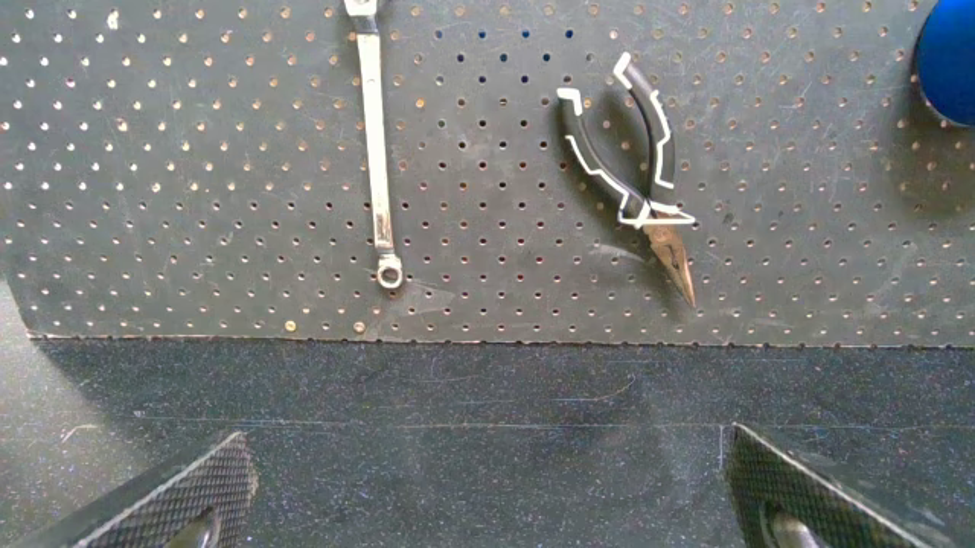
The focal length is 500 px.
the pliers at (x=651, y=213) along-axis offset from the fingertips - 22.6 cm
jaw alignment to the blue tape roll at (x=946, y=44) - 24.6 cm right and 6.7 cm up
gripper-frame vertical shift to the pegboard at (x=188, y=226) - 4.8 cm down
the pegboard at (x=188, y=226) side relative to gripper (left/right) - left
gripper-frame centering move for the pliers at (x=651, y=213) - 9.3 cm right and 2.8 cm down
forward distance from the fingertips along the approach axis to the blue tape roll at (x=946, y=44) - 24.9 cm
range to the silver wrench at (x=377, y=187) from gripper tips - 25.4 cm
